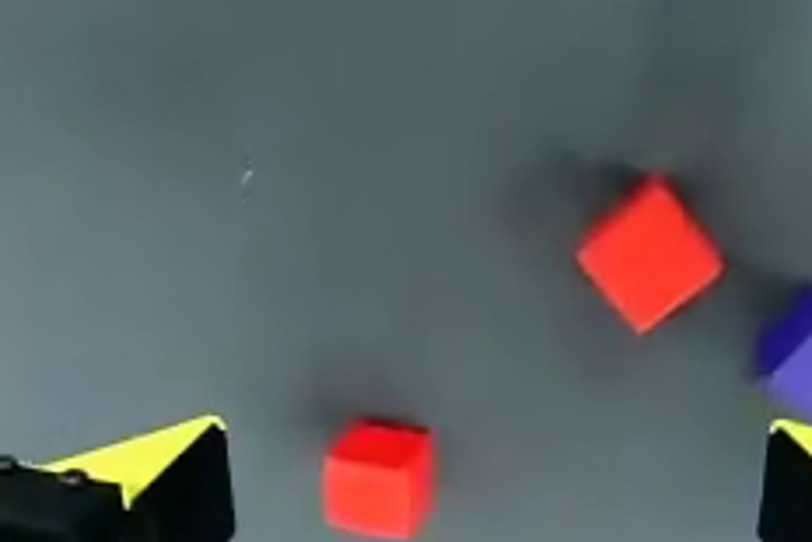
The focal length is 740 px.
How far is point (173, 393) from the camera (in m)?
0.272
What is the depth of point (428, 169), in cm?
23.9
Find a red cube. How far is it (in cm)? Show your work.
Location: (649, 253)
Endpoints: (612, 210), (685, 300)
Apparent size = √((685 − 612)² + (300 − 210)²) = 116 px
Real size ≈ 3.3 cm
Distance = focal length × real size ÷ apparent size = 740 × 3.3 ÷ 116 = 21.1 cm
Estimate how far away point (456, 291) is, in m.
0.243
